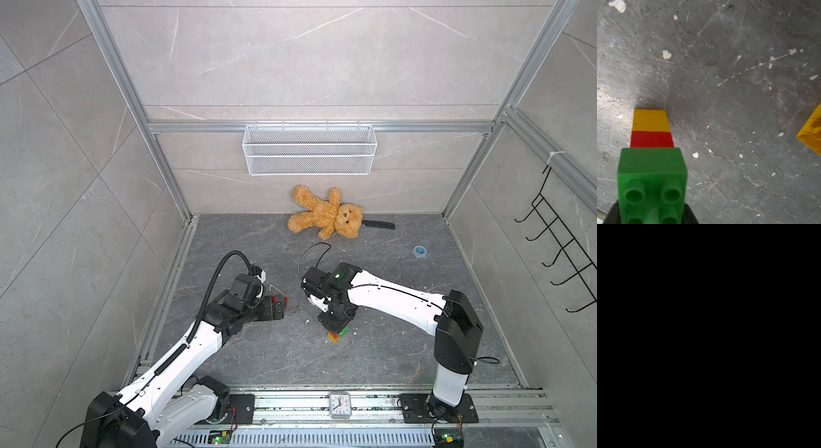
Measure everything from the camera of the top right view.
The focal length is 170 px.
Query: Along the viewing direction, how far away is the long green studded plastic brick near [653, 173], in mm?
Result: about 71 millimetres
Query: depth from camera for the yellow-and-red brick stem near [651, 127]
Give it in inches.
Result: about 5.2 inches
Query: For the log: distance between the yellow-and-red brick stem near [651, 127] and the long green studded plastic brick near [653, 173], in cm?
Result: about 6.5 centimetres
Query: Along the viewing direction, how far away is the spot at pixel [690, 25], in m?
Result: about 0.141 metres
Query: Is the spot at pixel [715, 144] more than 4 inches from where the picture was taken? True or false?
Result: true
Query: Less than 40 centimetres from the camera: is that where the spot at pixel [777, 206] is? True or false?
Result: true
